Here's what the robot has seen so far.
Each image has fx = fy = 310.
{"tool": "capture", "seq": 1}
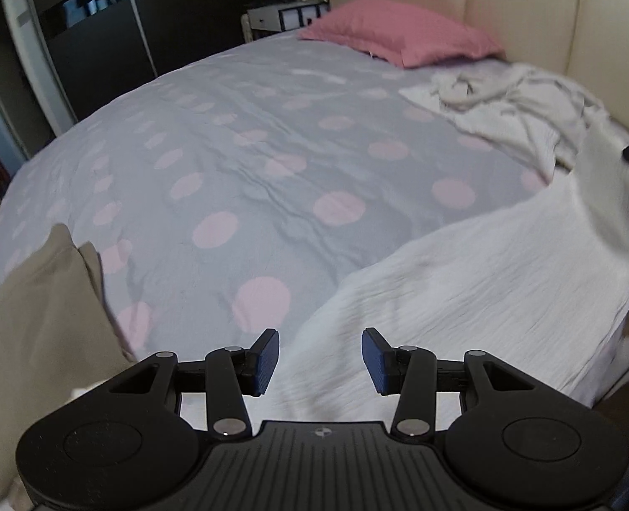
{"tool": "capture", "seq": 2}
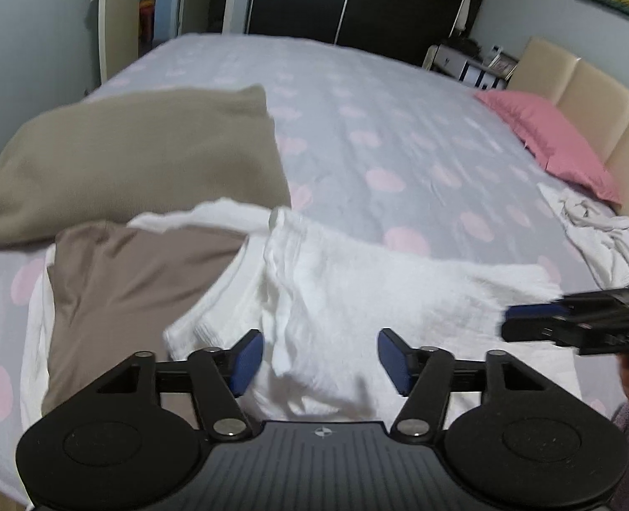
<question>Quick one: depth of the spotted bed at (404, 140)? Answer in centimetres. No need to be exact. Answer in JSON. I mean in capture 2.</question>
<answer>{"result_cm": 67}</answer>
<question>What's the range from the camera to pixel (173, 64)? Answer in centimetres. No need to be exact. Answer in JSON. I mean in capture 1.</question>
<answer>{"result_cm": 178}</answer>
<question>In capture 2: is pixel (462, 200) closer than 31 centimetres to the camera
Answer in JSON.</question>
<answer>{"result": false}</answer>
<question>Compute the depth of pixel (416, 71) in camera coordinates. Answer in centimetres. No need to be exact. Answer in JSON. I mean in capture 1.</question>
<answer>{"result_cm": 80}</answer>
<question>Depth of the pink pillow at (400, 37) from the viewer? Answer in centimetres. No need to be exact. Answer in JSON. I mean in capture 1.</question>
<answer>{"result_cm": 85}</answer>
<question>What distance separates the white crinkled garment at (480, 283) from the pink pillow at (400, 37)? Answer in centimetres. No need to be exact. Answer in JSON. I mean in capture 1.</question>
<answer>{"result_cm": 94}</answer>
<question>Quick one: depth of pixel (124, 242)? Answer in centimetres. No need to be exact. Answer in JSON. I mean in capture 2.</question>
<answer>{"result_cm": 25}</answer>
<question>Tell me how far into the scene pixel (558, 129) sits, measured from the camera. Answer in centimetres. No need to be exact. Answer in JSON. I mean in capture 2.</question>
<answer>{"result_cm": 93}</answer>
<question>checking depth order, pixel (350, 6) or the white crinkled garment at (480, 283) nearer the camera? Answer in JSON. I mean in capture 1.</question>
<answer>{"result": "white crinkled garment at (480, 283)"}</answer>
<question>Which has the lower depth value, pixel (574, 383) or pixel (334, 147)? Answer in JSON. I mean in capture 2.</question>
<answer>{"result": "pixel (574, 383)"}</answer>
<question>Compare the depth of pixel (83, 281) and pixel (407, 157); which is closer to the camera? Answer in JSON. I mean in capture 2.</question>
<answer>{"result": "pixel (83, 281)"}</answer>
